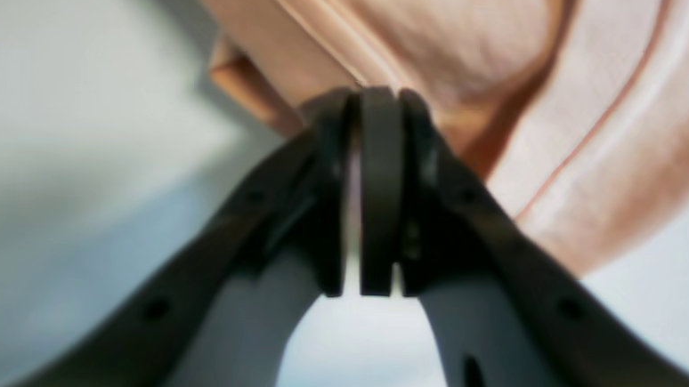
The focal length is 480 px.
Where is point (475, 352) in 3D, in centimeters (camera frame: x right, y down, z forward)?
(2.1, 2.5, 7.8)

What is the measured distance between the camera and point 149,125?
162mm

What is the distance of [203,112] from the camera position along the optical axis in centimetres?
15.9

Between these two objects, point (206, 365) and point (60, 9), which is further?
point (60, 9)

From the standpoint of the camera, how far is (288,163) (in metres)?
0.093

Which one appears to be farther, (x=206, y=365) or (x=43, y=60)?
(x=43, y=60)

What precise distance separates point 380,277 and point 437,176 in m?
0.024

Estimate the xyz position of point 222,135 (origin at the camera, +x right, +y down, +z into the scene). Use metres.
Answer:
(-0.040, -0.019, 0.161)

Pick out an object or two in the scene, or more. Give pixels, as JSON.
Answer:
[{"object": "ribbed neckline", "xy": [619, 48]}]

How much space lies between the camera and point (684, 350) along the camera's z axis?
0.177 m

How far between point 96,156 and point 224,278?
0.123 m

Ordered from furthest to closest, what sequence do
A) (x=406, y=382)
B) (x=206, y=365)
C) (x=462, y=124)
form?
1. (x=406, y=382)
2. (x=462, y=124)
3. (x=206, y=365)

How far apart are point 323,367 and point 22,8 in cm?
15.9

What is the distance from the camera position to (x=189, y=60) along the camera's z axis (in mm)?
153

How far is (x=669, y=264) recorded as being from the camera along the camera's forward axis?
0.542 ft

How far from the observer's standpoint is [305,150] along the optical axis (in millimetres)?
96

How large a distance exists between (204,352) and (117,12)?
0.421 ft

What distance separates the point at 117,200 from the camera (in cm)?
17.2
